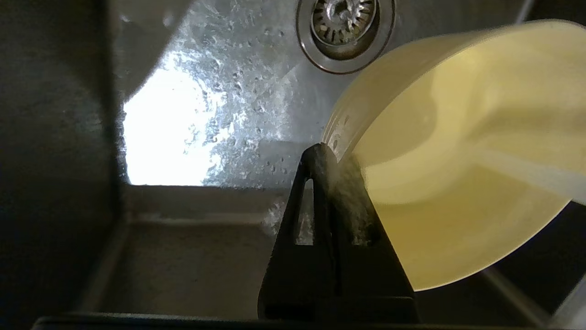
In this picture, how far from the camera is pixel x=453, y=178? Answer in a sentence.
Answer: Pixel x=453, y=178 sits about 18.1cm away.
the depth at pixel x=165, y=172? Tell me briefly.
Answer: 36.2cm.
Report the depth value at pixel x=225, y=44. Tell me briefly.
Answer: 32.0cm.
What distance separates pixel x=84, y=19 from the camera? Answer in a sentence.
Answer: The camera is 24.2cm from pixel x=84, y=19.
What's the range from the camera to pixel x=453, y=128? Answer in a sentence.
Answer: It's about 17.2cm away.
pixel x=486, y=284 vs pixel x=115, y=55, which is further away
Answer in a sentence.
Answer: Pixel x=486, y=284 sits farther back.
